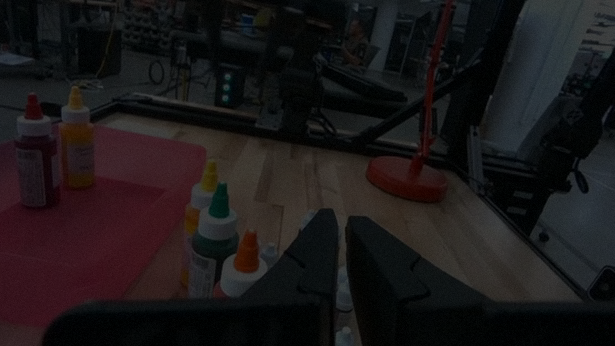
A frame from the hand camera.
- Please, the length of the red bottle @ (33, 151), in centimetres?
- 12.6 cm
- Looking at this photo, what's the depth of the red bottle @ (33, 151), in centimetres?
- 36.9 cm
